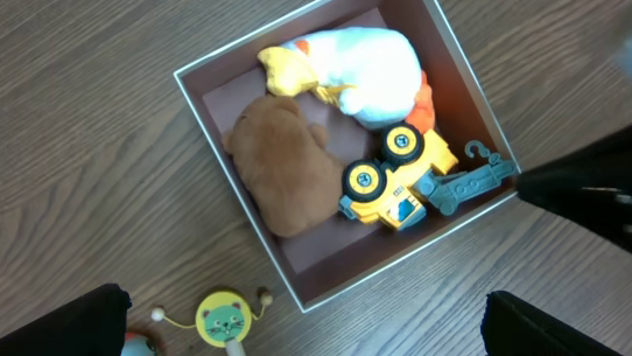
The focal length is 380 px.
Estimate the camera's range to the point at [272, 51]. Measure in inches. 11.7 in
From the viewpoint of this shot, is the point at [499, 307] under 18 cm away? Yes
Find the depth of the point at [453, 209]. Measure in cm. 29.9 cm
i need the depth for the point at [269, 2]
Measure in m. 0.349 m
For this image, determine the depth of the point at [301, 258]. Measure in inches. 14.1 in
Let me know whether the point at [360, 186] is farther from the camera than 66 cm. No
